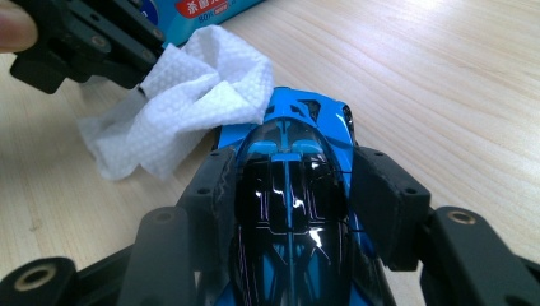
the car located at [293, 191] distance from lens ... 95 millimetres
point-to-point distance the wipe located at [191, 96]–the car located at [293, 191] ... 74 millimetres
viewer distance to the spot at [524, 166] ... 137 millimetres
the spot at [352, 174] ↔ the spot at [200, 35] distance ... 120 millimetres
viewer distance to the wipe located at [191, 96] ... 136 millimetres
the spot at [85, 189] or the spot at [271, 196] in front ... the spot at [271, 196]
the spot at [261, 288] depth estimate ... 84 millimetres
range to the spot at [200, 35] ... 158 millimetres
